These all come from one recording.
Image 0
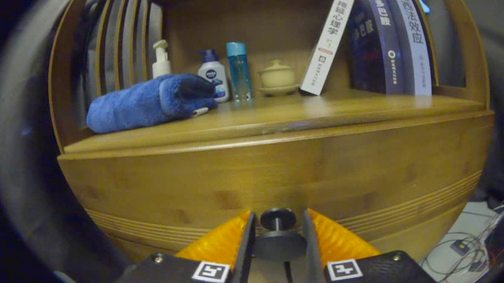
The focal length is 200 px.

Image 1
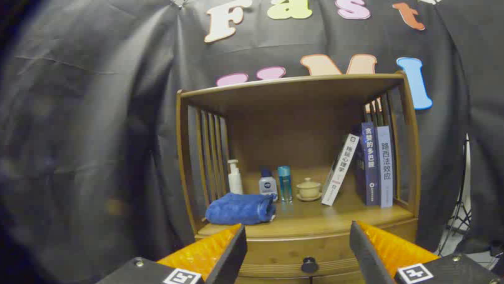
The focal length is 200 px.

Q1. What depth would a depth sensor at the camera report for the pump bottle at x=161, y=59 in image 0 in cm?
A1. 36.7 centimeters

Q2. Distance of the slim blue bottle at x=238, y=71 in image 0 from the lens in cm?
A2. 38.0 centimeters

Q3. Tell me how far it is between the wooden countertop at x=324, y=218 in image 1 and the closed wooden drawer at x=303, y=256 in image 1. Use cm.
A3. 13.6 centimeters

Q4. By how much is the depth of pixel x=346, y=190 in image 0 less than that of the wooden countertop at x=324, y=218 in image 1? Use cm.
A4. 33.9 centimeters

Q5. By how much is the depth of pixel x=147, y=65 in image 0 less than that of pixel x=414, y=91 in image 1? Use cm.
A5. 32.1 centimeters

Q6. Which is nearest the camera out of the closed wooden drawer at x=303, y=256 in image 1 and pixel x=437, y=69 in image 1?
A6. the closed wooden drawer at x=303, y=256 in image 1

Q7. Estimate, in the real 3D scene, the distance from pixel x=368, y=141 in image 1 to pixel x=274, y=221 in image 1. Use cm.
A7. 35.9 centimeters

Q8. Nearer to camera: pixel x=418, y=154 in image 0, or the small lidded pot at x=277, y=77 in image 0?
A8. pixel x=418, y=154 in image 0

